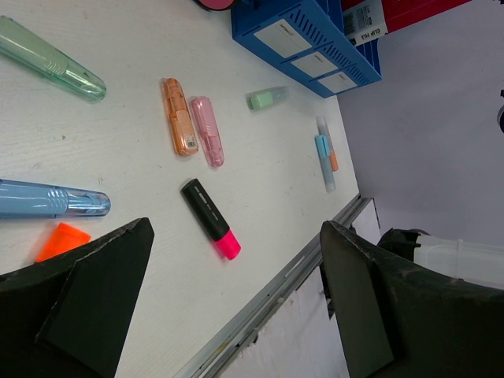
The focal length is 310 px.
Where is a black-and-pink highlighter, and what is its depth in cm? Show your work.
Pixel: (205, 210)
Opposite edges: (201, 226), (220, 214)
Size in pixels = √((220 − 201)² + (226 − 214)²) = 22 px
Real size ≈ 2.5 cm
Distance from the camera = focal length × real size ÷ size in pixels = 310 × 2.5 ÷ 22 = 35.2 cm
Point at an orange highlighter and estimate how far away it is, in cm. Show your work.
Pixel: (176, 105)
Opposite edges: (170, 78), (188, 154)
Size in pixels = √((188 − 170)² + (154 − 78)²) = 78 px
Real size ≈ 8.6 cm
Distance from the camera = focal length × real size ÷ size in pixels = 310 × 8.6 ÷ 78 = 34.2 cm
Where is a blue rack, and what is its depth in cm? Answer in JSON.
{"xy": [296, 35], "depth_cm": 44.7}
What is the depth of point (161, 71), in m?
0.339
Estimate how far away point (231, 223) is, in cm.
39.8
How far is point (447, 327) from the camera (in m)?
0.056
